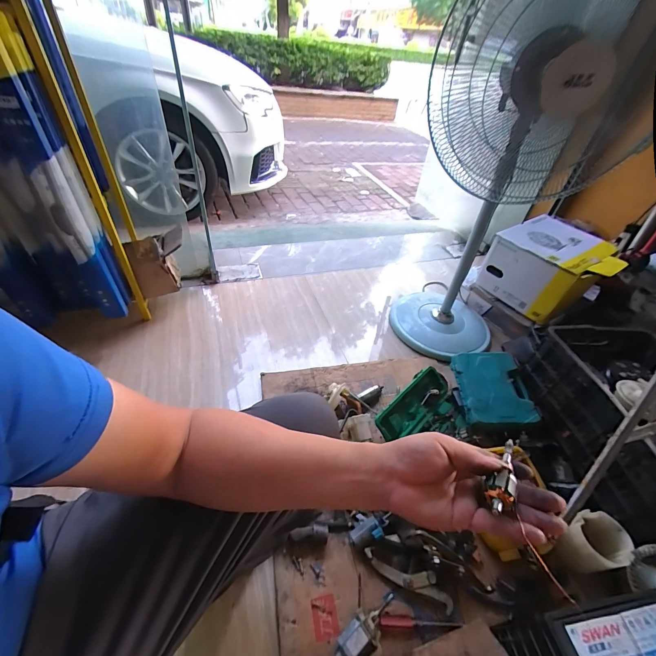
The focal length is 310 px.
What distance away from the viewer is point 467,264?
1072 millimetres

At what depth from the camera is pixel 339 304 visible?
4.753 ft

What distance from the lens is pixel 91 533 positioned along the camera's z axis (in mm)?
341

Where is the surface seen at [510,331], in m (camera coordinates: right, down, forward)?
(0.740, 0.016, 1.262)

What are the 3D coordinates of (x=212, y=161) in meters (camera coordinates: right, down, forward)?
(-0.702, -1.012, 1.895)

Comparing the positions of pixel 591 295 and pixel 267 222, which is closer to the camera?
pixel 591 295

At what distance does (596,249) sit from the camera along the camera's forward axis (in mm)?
1174

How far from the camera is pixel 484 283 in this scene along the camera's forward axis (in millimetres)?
1284

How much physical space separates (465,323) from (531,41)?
0.854 meters

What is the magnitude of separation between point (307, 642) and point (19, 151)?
1172 millimetres

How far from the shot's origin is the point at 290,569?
649 millimetres

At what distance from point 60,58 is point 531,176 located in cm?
124.3

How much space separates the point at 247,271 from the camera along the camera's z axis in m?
1.436

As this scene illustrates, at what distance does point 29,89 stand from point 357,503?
98.7 cm

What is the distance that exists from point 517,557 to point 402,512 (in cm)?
58.6

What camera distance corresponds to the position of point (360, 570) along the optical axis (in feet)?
2.150

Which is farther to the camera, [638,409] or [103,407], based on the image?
[638,409]

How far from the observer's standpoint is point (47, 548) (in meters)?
0.334

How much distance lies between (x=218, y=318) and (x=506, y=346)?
1023mm

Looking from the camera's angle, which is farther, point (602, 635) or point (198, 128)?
point (198, 128)

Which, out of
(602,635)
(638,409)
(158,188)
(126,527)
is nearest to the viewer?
(126,527)

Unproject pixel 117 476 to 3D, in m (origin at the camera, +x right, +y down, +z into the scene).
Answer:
(-0.191, 0.134, 0.282)

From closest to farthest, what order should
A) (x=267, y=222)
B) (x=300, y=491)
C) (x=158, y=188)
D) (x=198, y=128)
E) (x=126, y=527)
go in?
(x=300, y=491) < (x=126, y=527) < (x=198, y=128) < (x=158, y=188) < (x=267, y=222)
